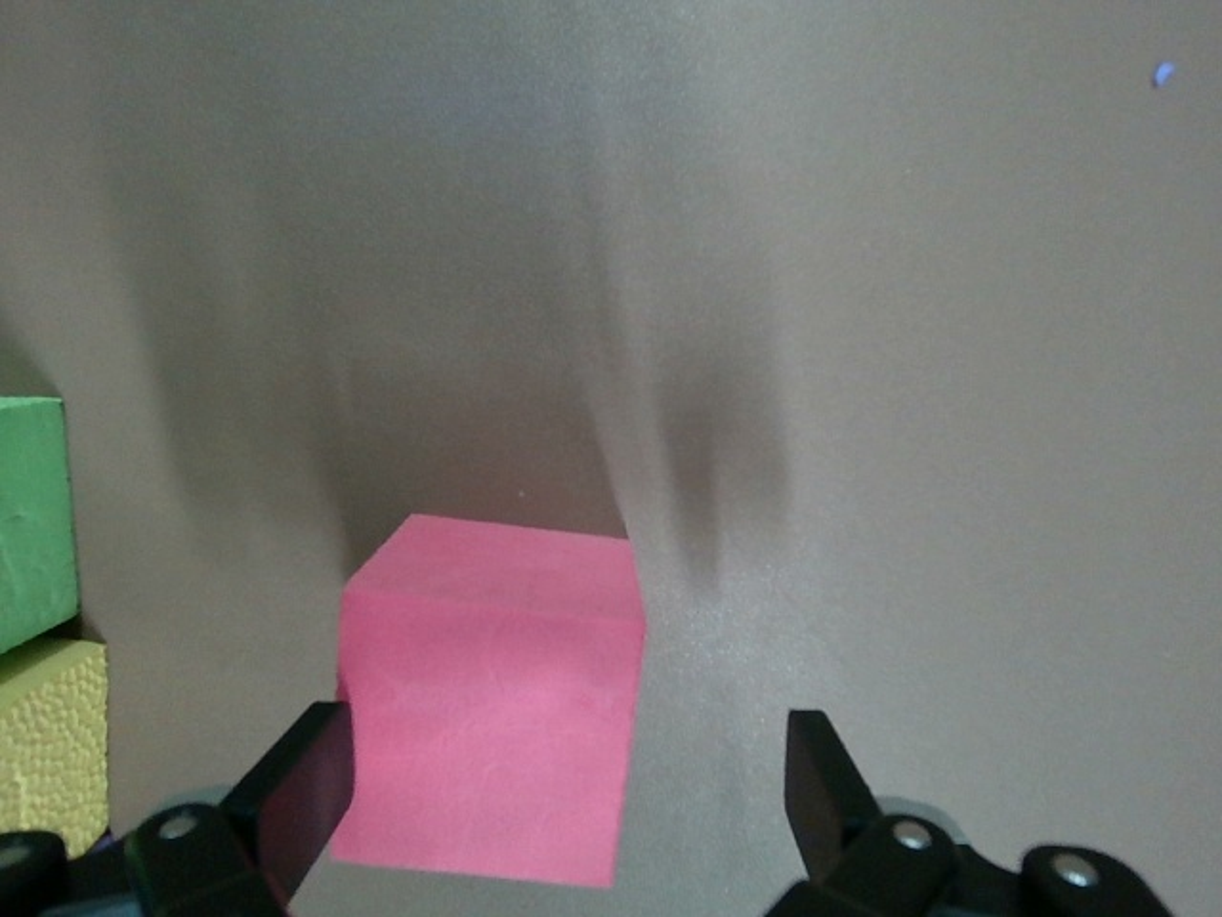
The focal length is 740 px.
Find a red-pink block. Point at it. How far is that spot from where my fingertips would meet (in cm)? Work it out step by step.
Where the fingertips would meet: at (570, 746), depth ≈ 16.4 cm
Red-pink block: at (493, 696), depth ≈ 14.4 cm
Ahead = object depth - fingertip depth = 14.4 - 16.4 = -2.0 cm
Right of the fingertips ≈ -1.4 cm
Down from the fingertips ≈ -1.7 cm
Total distance = sqrt(ahead^2 + right^2 + down^2) = sqrt((-2.0)^2 + (-1.4)^2 + (-1.7)^2) = 3.0 cm
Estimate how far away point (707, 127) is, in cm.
18.2
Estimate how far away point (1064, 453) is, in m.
0.20
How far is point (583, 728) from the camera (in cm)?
14.6
